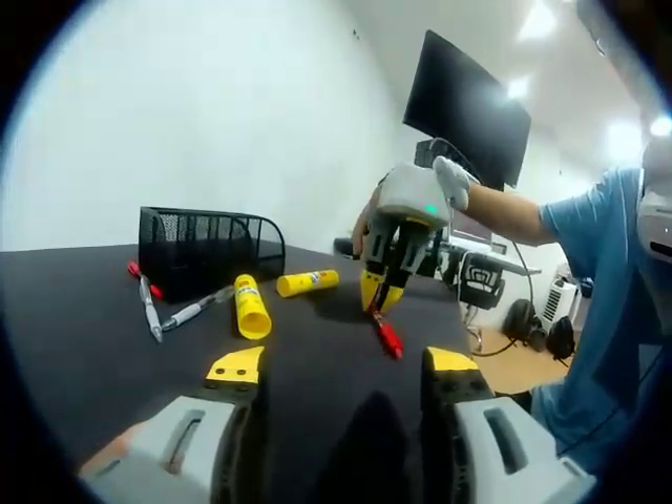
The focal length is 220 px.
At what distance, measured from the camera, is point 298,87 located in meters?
0.81

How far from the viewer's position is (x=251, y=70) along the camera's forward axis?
0.56 meters

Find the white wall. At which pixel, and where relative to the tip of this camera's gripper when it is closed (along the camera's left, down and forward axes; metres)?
[210,106], offset (0.389, -0.490, 0.360)

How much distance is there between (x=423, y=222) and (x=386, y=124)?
77.72 inches

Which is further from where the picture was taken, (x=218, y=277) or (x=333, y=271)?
(x=333, y=271)

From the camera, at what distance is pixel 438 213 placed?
7.76 inches

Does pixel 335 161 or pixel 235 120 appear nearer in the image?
pixel 235 120

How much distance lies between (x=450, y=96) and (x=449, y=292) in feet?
1.87

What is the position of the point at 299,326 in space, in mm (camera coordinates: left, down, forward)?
(42, 78, 221)

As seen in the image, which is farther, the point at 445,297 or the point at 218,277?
the point at 445,297

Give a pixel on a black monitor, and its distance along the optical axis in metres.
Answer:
(466, 107), 0.514 metres

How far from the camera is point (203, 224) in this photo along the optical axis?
1.027ft

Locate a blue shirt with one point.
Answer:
(603, 273)

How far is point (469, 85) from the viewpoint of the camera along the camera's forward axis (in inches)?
18.86

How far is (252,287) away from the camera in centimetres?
23.2

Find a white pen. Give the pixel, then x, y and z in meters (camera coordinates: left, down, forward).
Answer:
(195,309), at (0.145, 0.058, 0.185)

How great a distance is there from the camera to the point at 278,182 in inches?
34.45

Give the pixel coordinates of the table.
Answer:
[72, 315]

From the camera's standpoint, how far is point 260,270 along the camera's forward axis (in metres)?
0.34

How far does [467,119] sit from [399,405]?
2.508 ft

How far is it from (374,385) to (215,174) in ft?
2.31

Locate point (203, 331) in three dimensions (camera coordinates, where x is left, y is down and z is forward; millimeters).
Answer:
(122, 71, 163)

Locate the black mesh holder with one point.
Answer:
(206, 249)
